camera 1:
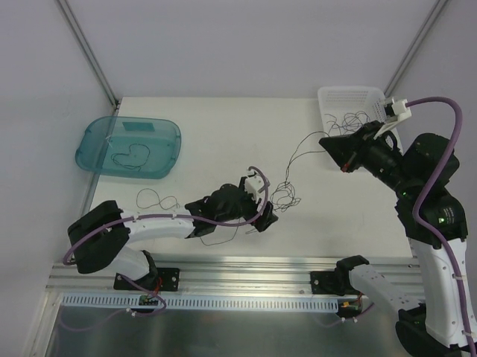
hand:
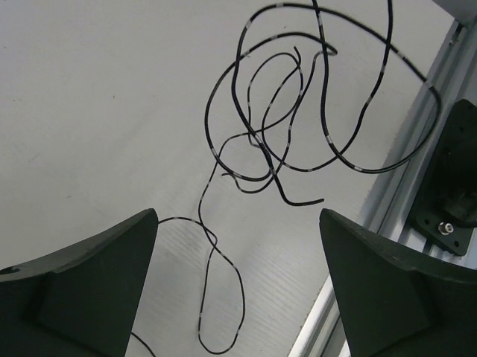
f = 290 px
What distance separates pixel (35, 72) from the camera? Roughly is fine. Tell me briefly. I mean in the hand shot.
257 millimeters from the camera.
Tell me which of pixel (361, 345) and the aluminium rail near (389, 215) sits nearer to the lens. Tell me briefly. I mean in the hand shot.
I'd say pixel (361, 345).
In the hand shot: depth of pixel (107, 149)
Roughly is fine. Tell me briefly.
I'd say 253 millimeters.
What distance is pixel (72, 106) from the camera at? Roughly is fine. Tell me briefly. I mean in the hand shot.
Somewhere near 256 millimeters.
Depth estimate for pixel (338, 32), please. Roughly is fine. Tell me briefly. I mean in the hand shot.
Approximately 350 millimeters.
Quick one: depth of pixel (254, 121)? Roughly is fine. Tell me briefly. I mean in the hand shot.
It's about 290 millimeters away.
